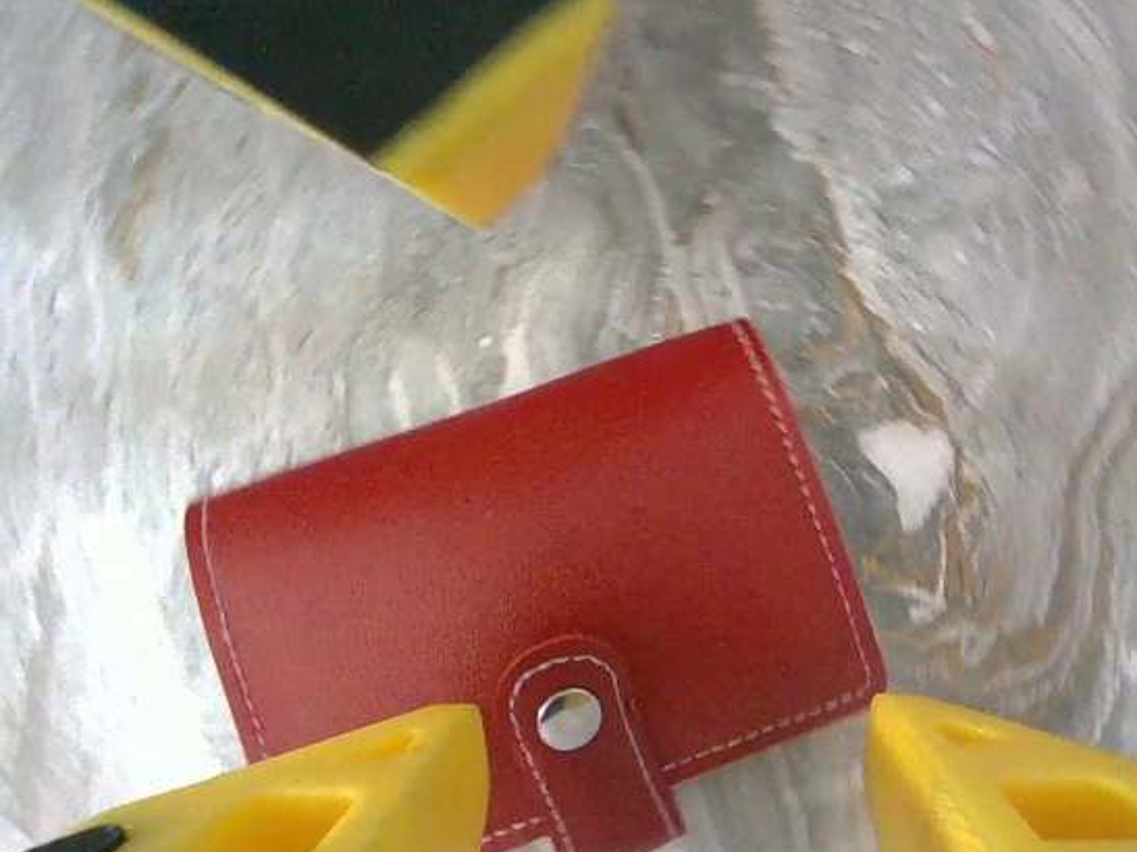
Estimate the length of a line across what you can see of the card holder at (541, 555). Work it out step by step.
Physical span: about 10.4 cm
Edge pixels: (242, 740), (840, 536)
Span in the image = sqrt((840 - 242)^2 + (740 - 536)^2) = 632 px
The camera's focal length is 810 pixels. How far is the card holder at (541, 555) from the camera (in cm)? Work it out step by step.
Depth = focal length * physical span / span in the image = 810 * 10.4 / 632 = 13.3 cm
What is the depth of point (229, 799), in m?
0.070
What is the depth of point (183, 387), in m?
0.161
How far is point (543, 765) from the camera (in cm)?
12.7
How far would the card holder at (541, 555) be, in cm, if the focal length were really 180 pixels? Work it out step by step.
Depth = focal length * physical span / span in the image = 180 * 10.4 / 632 = 3.0 cm
